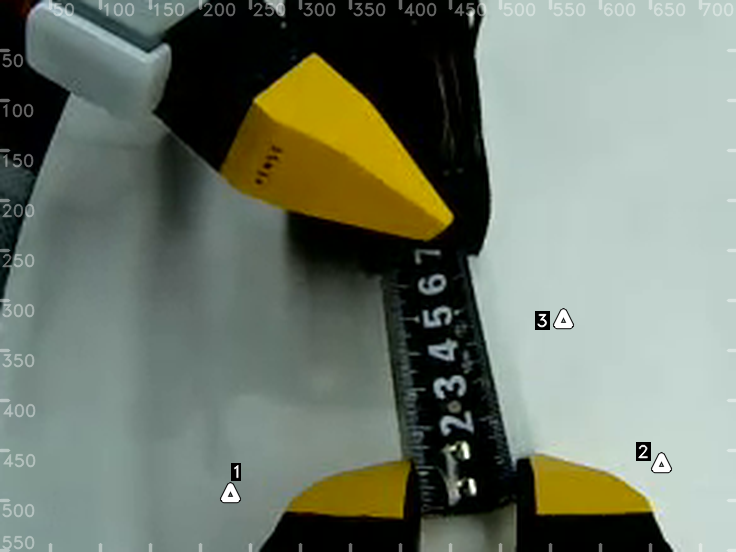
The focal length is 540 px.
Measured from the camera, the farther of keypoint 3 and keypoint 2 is keypoint 3.
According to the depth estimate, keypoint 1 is 14.7 cm from the camera.
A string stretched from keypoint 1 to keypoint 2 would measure 12.0 cm.
